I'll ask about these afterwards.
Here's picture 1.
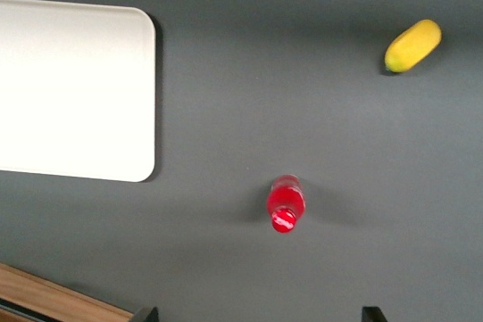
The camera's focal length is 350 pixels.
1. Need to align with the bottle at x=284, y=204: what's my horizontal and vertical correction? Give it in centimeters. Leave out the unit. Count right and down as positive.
+1.6, -0.7
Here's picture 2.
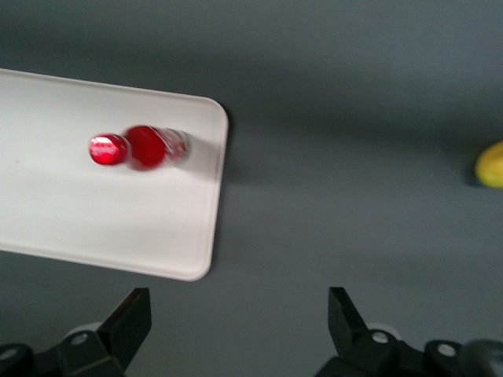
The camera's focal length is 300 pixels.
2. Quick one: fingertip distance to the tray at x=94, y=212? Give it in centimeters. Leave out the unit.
38.1
